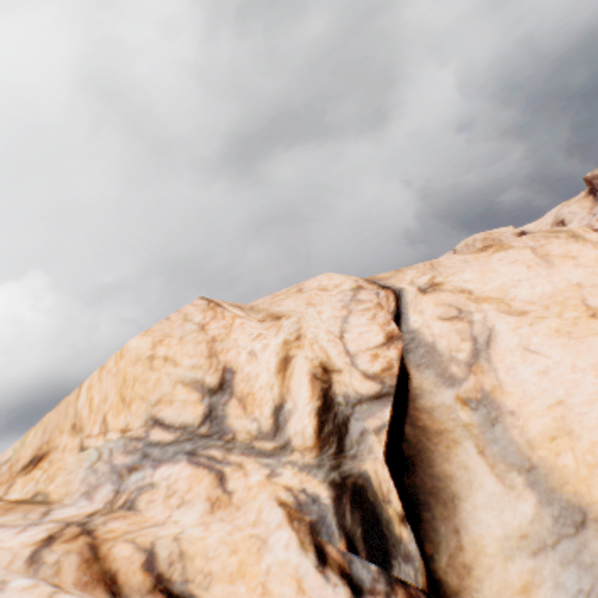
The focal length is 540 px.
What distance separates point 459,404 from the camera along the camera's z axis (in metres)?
9.44

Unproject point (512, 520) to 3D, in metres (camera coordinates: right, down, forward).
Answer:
(3.03, 3.09, 8.03)

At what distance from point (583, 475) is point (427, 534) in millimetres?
2531

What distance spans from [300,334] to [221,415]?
1790mm

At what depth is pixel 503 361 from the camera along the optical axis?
9.98 m

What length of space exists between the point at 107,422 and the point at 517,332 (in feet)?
24.4

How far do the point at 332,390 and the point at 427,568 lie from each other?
2.52m

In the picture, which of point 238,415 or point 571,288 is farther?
point 571,288

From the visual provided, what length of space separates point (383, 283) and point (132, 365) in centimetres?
564

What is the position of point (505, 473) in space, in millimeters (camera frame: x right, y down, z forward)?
(3119, 2572, 8437)

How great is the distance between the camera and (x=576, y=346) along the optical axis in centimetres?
1003

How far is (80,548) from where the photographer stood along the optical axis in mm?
5577

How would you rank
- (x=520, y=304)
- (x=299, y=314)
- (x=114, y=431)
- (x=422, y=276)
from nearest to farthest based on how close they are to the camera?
(x=114, y=431), (x=299, y=314), (x=520, y=304), (x=422, y=276)

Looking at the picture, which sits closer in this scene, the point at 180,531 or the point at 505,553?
the point at 180,531

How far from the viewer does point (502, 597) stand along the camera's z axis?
7328 millimetres

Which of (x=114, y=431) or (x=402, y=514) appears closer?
(x=402, y=514)

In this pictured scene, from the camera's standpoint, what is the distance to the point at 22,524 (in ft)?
20.1

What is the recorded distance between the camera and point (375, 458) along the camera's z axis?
7298mm

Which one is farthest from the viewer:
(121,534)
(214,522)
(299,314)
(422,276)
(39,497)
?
(422,276)

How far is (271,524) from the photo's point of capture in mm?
6324

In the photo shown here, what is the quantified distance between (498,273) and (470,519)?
19.4 ft

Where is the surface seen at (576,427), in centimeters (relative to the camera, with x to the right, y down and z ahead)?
(443, 200, 879)

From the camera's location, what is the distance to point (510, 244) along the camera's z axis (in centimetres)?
1366
